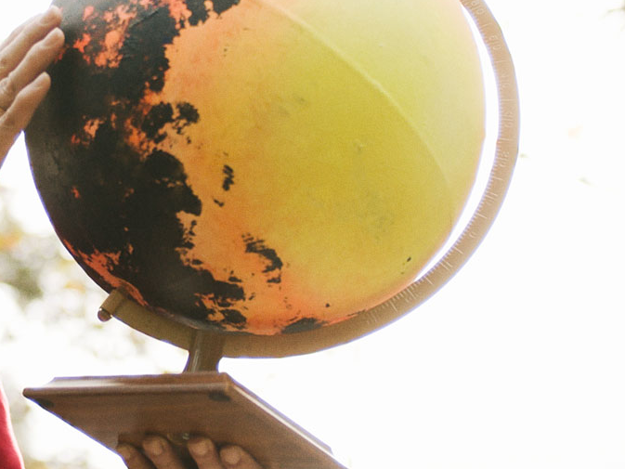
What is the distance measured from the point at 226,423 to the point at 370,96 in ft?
1.72

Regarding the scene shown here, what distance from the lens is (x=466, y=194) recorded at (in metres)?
1.93

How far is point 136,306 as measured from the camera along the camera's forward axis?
1.94m

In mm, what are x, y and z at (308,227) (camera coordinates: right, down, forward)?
(-6, -10, 1718)

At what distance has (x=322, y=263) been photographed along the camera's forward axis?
1761mm

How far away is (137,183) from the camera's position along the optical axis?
5.65 feet

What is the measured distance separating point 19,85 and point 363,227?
0.52m

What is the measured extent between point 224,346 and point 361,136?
0.45 metres

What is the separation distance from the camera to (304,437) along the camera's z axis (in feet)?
6.15

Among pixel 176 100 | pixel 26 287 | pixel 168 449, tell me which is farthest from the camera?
pixel 26 287

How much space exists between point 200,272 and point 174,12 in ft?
1.20

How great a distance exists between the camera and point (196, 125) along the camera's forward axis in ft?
5.52

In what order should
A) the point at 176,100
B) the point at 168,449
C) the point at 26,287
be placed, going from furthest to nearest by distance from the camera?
the point at 26,287, the point at 168,449, the point at 176,100

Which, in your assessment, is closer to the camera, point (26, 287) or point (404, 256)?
point (404, 256)

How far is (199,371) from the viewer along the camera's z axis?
6.11 feet

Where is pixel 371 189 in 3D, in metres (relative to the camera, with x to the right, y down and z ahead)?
(0.08, -0.06, 1.73)

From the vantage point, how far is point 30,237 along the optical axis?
8582 mm

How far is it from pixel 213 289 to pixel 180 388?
16 centimetres

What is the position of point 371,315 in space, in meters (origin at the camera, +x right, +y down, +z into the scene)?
(0.09, 0.13, 2.02)

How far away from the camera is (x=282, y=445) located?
6.26 feet

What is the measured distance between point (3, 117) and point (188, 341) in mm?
477

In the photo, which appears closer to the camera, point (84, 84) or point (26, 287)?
point (84, 84)

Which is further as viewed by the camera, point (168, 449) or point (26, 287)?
point (26, 287)
